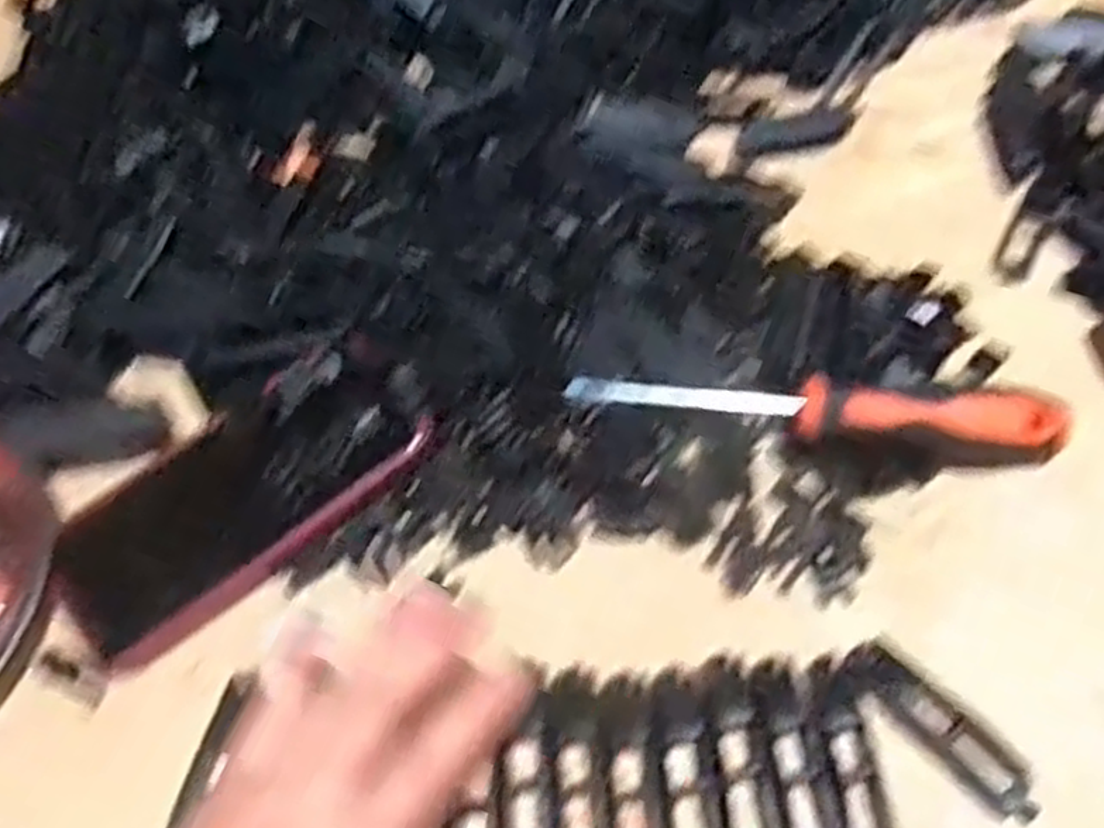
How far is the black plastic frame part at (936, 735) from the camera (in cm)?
36.3
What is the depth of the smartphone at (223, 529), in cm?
43.3
